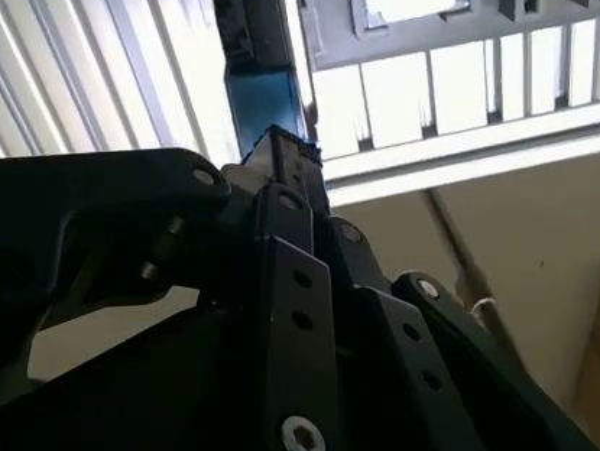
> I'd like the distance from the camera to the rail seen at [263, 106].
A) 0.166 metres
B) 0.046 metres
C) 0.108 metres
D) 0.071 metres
A
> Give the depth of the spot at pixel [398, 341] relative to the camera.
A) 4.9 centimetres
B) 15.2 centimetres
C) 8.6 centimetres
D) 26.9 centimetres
C
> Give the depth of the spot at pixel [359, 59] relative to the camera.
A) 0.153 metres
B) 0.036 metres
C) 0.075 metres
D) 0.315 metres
D
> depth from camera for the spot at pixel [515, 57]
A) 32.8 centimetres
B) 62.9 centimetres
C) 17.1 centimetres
A
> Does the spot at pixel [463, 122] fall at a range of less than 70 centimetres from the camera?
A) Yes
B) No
A
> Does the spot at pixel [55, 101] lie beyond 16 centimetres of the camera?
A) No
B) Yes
B
